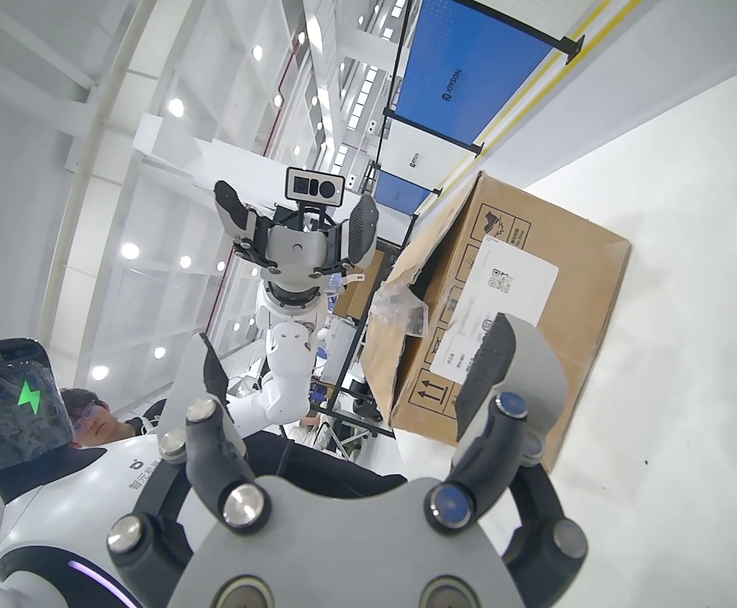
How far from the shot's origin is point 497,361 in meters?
0.088

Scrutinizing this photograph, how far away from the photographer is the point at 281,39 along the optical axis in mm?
4359

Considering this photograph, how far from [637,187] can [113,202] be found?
14.973 ft

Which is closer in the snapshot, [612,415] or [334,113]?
[612,415]

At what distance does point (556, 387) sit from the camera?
0.077 m

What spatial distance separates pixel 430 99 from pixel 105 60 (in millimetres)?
3658

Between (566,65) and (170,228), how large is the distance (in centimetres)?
512.4

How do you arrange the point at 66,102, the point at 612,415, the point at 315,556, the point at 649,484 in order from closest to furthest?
the point at 315,556 < the point at 649,484 < the point at 612,415 < the point at 66,102

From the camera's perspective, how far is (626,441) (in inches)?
7.74

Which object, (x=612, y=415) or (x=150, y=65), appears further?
(x=150, y=65)

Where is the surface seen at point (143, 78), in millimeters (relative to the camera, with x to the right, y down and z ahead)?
(-2536, -2689, 2999)

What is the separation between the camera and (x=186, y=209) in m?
4.473

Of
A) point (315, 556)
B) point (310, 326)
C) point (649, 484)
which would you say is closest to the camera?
point (315, 556)

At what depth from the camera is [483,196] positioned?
0.243 m

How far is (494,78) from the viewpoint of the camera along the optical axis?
2123mm

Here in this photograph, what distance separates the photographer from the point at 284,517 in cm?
5.6

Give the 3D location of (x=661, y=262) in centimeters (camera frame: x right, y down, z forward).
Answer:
(24.8, -3.6, 21.0)

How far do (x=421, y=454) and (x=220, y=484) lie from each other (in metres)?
0.540

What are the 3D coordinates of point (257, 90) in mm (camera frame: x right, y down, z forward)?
(-1742, -3687, 4557)

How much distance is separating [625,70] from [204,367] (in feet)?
6.694

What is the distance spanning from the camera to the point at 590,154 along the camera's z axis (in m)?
0.345

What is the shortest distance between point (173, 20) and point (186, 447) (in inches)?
191.05

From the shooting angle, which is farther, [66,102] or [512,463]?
[66,102]
